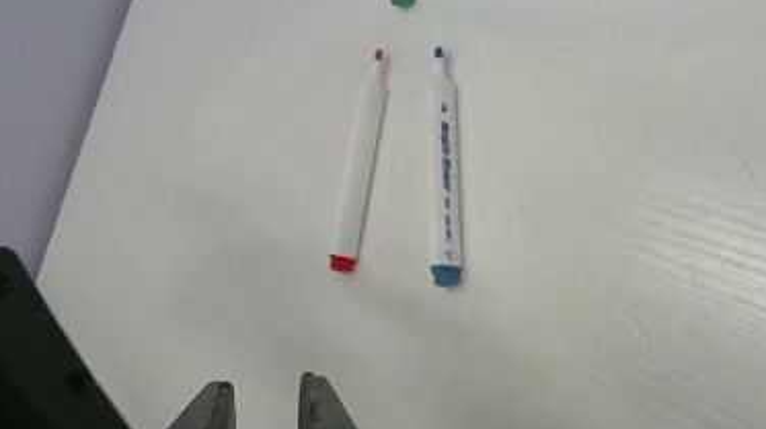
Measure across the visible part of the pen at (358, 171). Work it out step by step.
Actual size: about 11.2 cm
Endpoints: (340, 272), (381, 52)
Size in the image = sqrt((381 - 340)^2 + (272 - 52)^2) = 224 px
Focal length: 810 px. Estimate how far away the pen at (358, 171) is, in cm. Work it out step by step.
Depth = focal length * actual size / size in the image = 810 * 11.2 / 224 = 40.5 cm
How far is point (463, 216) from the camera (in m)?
0.340
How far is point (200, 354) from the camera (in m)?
0.479
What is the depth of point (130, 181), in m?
0.601
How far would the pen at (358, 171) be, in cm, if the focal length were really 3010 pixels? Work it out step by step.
Depth = focal length * actual size / size in the image = 3010 * 11.2 / 224 = 150.5 cm
